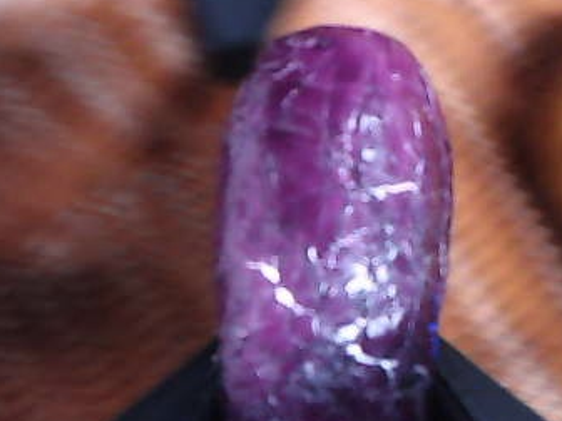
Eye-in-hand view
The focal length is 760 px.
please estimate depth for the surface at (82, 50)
around 17.1 centimeters
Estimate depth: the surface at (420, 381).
around 9.6 centimeters
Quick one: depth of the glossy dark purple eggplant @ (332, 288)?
around 9.0 centimeters
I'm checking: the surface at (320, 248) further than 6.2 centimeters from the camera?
yes
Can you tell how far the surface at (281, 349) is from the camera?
around 9.2 centimeters
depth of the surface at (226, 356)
around 9.8 centimeters
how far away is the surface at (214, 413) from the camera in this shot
around 10.2 centimeters
